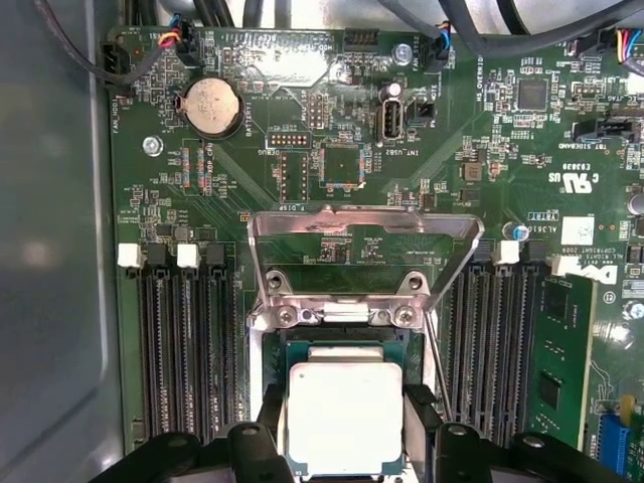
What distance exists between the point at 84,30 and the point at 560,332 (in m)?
0.201

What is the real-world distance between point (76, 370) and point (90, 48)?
11.3 centimetres

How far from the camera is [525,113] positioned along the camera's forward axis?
15.6 centimetres

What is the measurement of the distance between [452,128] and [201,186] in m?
0.100

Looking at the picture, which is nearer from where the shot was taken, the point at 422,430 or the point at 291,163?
the point at 422,430

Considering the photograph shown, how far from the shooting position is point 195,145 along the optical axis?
0.153 meters

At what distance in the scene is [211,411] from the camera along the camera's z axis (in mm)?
163

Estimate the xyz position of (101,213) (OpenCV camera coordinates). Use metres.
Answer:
(-0.083, -0.013, 0.149)

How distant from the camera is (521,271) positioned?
0.512 feet

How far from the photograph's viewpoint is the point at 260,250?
0.159 m

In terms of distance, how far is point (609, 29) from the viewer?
0.141m

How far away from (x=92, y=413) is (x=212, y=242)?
7.7 cm

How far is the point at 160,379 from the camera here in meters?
0.161

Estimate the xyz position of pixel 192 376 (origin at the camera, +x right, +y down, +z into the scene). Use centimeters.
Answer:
(-5.2, 5.2, 16.1)

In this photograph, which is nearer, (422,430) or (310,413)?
(422,430)

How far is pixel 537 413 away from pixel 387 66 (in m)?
0.148

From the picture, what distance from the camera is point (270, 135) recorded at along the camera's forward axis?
0.503ft

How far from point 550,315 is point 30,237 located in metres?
0.177

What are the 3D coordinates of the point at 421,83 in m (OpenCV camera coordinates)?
(0.039, -0.063, 0.153)

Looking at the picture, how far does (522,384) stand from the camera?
0.165m
